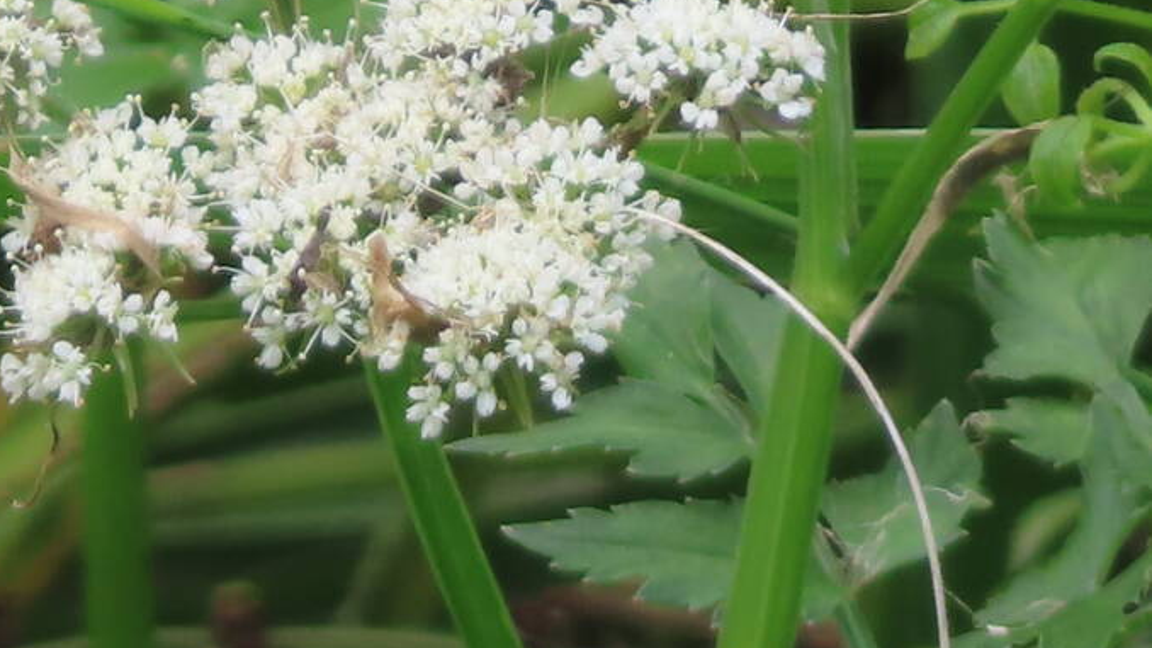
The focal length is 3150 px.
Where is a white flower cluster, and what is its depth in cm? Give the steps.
Location: (97, 245)
Edge pixels: (33, 398), (165, 116)
Apparent size = sqrt((165 - 33)^2 + (398 - 116)^2) = 311 px
True size: about 2.0 cm
Depth = focal length * true size / apparent size = 3150 * 2.0 / 311 = 20.3 cm
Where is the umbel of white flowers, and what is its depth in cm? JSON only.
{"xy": [330, 148], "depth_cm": 19.9}
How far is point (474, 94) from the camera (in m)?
0.20
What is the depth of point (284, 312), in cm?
19.7
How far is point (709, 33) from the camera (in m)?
0.19
